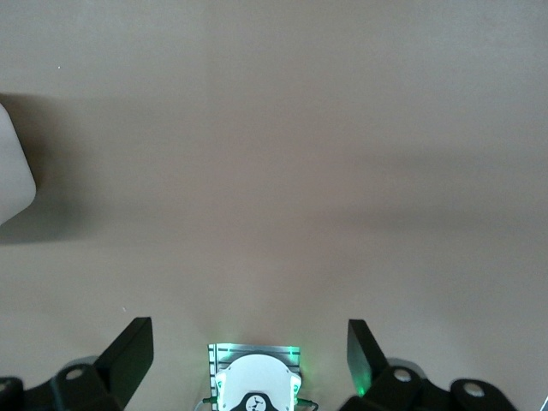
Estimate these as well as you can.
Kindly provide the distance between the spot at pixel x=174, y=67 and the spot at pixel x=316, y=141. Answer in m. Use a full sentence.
The distance of the spot at pixel x=174, y=67 from the spot at pixel x=316, y=141 is about 0.242 meters.
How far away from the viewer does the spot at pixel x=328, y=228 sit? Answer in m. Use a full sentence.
From the look of it, the spot at pixel x=328, y=228 is 0.590 meters from the camera.
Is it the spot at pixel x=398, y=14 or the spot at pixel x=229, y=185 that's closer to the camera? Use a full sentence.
Measured from the camera, the closer of the spot at pixel x=398, y=14 and the spot at pixel x=229, y=185 is the spot at pixel x=398, y=14.
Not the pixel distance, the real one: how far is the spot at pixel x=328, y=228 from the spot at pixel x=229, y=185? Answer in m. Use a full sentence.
The spot at pixel x=328, y=228 and the spot at pixel x=229, y=185 sit about 0.190 meters from each other.
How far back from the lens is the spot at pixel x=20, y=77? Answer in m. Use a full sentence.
Seen from the camera, the spot at pixel x=20, y=77 lies at a depth of 0.497 meters.
